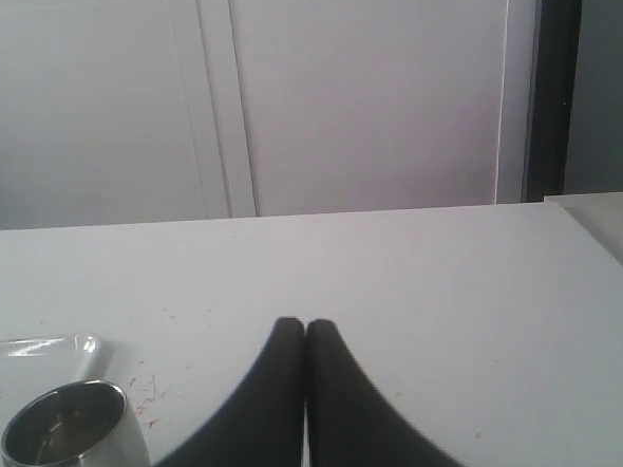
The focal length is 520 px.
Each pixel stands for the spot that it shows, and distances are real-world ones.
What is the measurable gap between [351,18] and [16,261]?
67.0 cm

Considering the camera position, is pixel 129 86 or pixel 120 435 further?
pixel 129 86

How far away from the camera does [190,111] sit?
1.019 meters

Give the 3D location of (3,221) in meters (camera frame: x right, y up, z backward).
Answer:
(-0.673, 0.027, -1.138)

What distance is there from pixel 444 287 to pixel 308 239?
0.663ft

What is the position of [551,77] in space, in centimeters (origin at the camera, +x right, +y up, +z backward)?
(44.4, 28.9, -97.1)

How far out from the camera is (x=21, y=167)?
1.084 m

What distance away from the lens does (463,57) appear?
96.5 cm

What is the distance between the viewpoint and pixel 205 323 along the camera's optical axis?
1.692 feet

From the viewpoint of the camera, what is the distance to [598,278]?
0.561m

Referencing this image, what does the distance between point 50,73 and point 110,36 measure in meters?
0.147

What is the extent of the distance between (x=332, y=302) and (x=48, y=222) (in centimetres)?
84.5

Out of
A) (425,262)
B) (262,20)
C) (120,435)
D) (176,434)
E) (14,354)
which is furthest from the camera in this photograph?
(262,20)

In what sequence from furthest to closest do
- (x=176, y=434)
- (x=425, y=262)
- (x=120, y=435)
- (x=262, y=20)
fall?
(x=262, y=20)
(x=425, y=262)
(x=176, y=434)
(x=120, y=435)

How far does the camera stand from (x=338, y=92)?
3.264 feet

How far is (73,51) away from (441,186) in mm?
768

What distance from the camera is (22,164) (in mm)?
1080

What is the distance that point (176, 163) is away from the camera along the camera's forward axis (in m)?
1.066

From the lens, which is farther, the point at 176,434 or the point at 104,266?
the point at 104,266

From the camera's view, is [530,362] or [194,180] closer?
[530,362]

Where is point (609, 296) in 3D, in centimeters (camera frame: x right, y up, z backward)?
(29.5, -6.2, -52.8)

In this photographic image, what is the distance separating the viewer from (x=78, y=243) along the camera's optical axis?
29.11 inches

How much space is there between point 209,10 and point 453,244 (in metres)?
0.626
